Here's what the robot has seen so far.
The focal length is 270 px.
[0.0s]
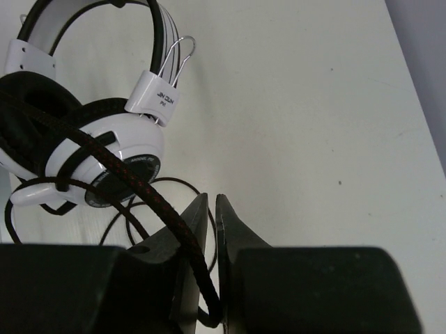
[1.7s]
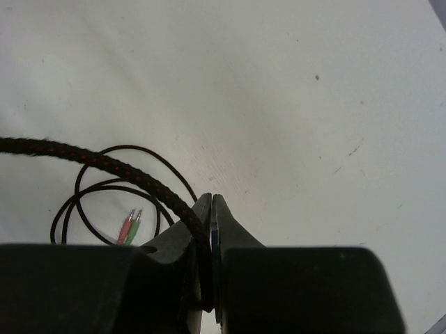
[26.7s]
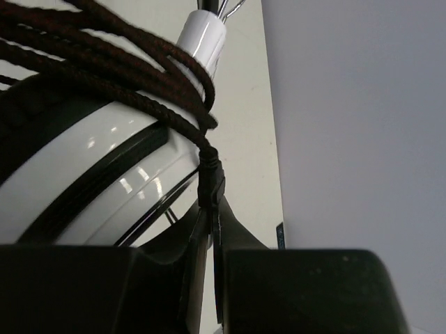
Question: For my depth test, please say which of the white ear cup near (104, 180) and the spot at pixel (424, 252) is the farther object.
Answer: The spot at pixel (424, 252)

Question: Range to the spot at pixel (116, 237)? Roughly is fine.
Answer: 94 millimeters

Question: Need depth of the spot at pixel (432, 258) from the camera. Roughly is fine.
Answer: 496 millimeters

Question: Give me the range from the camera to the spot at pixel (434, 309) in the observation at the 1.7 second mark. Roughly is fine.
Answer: 387 millimeters

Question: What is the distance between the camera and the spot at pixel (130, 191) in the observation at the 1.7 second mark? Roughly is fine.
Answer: 320 millimeters

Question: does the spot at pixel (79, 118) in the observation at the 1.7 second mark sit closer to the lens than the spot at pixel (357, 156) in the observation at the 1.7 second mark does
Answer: Yes

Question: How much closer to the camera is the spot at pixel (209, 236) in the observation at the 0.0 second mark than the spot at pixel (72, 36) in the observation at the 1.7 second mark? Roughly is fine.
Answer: 225 millimeters

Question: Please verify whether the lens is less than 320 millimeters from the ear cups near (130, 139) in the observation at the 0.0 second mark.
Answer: Yes

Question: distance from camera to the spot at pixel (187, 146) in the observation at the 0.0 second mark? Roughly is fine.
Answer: 417 millimeters

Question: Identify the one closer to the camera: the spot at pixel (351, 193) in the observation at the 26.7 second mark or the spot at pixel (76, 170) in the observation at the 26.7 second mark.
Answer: The spot at pixel (76, 170) in the observation at the 26.7 second mark

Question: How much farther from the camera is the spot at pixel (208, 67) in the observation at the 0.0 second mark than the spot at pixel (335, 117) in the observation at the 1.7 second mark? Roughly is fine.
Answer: 81 millimeters

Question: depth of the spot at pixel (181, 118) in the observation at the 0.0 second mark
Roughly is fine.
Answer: 423 millimeters

